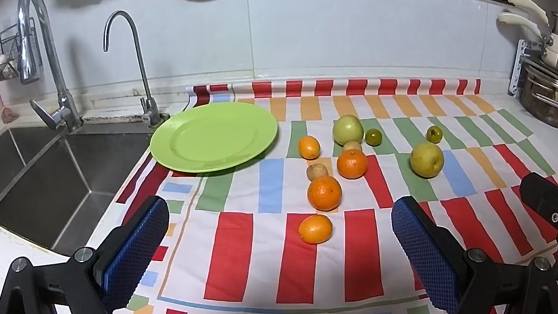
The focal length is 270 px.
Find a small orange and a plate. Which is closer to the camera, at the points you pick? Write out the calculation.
Small orange: at (352, 160), depth ≈ 34.7 cm
Plate: at (216, 136), depth ≈ 46.2 cm
Comparison: 34.7 < 46.2
Answer: small orange
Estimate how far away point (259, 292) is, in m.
0.219
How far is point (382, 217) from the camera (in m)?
0.290
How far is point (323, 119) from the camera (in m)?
0.510
